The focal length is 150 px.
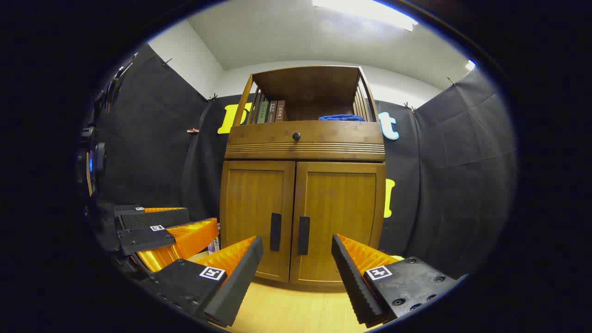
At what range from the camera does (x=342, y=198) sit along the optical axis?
0.404 meters

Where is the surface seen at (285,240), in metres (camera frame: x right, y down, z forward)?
(-0.035, 0.249, 0.417)

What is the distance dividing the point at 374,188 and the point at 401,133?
0.926m

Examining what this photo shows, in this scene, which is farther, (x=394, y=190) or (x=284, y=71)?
(x=394, y=190)

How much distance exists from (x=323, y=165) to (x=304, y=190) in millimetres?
101

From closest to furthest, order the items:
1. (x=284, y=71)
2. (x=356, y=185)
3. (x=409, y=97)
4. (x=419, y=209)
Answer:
1. (x=356, y=185)
2. (x=284, y=71)
3. (x=419, y=209)
4. (x=409, y=97)

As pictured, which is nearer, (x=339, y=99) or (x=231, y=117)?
(x=339, y=99)

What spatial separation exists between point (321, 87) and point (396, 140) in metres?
0.733

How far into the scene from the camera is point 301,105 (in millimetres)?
900

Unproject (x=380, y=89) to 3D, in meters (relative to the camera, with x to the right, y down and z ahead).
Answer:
(0.846, -0.926, 1.114)

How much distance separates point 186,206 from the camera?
0.838 metres

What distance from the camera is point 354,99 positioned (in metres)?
0.775

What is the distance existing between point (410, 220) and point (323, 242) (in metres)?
0.961

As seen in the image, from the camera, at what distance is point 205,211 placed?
3.132ft

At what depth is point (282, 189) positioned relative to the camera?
44.6cm

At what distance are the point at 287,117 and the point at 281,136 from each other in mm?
496

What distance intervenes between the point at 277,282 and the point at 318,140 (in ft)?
1.995

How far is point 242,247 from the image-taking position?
114 mm

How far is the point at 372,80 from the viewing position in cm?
117.7

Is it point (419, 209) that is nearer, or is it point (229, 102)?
point (419, 209)

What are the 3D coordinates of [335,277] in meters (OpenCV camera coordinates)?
(0.126, 0.402, 0.354)

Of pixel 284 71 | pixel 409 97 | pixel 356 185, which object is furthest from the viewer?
pixel 409 97

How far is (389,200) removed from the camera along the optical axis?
0.907 meters
